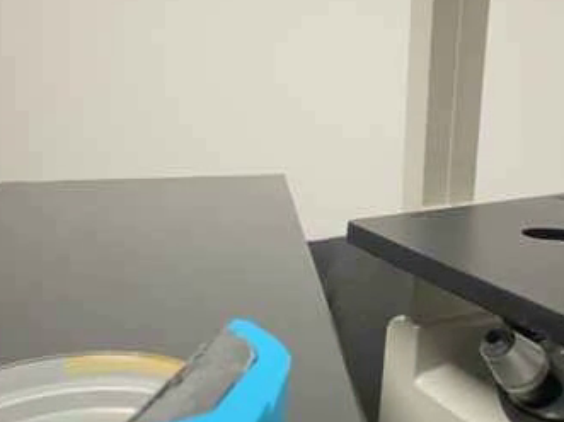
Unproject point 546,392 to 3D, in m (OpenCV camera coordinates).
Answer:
(0.120, 0.082, 0.328)

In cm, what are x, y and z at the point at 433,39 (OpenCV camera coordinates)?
(8.5, -9.6, 42.6)

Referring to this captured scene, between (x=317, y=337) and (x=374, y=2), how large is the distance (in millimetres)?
798

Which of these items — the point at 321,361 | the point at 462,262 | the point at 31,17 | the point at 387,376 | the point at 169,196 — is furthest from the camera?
the point at 31,17

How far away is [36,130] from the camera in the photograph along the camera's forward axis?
3.333 feet

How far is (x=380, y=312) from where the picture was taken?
0.76 meters

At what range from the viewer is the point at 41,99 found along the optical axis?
1.01 meters

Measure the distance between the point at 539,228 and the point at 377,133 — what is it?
2.286 ft

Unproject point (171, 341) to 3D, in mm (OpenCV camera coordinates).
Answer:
(-45, 53, 300)

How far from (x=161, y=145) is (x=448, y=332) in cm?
69.4

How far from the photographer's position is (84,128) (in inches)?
40.17

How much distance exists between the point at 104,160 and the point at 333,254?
340 mm

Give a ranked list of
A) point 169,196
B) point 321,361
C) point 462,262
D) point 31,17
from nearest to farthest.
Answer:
point 321,361 < point 462,262 < point 169,196 < point 31,17

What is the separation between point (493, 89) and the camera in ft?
3.29

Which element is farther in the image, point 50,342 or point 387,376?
point 387,376

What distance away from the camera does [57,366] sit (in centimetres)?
24.4

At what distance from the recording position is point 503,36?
98.7 centimetres

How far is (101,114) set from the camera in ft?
3.34

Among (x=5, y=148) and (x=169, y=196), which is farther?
(x=5, y=148)

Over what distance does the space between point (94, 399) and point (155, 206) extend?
0.32 meters

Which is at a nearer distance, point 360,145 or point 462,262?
point 462,262

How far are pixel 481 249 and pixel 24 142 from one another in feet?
2.68

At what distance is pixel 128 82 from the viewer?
1012 millimetres
